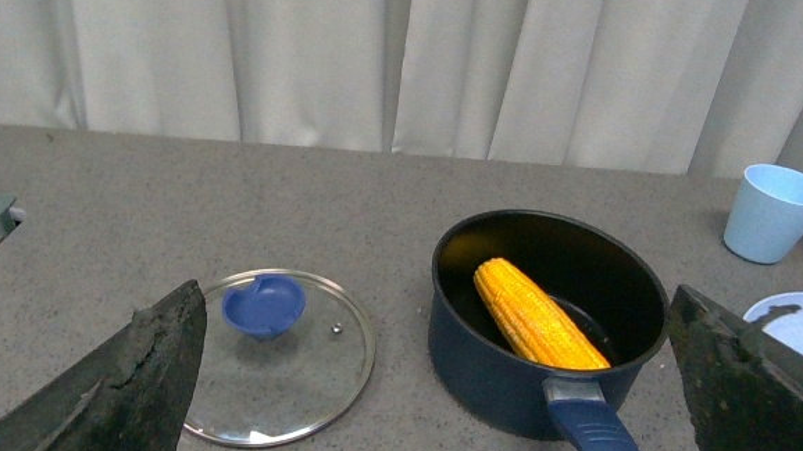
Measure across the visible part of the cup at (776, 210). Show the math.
Real span ~ 10.7 cm
Edges: (757, 263), (792, 170)
Span in the image = sqrt((792 - 757)**2 + (263 - 170)**2) = 99 px
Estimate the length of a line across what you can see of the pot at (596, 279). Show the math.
Real span ~ 14.4 cm
Edges: (434, 367), (642, 365)
Span in the image = sqrt((642 - 434)**2 + (367 - 365)**2) = 208 px
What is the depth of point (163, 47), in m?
0.66
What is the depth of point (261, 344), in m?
0.44
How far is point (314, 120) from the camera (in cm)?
70.8
